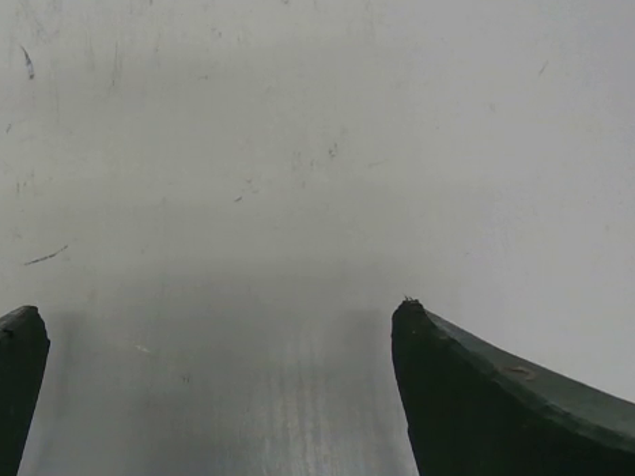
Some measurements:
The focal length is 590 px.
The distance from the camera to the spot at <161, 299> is 176 mm.
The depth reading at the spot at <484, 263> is 193 mm.
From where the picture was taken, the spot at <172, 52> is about 198 mm away.
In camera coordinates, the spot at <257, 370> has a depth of 174 mm.
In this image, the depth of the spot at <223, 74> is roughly 199 mm.
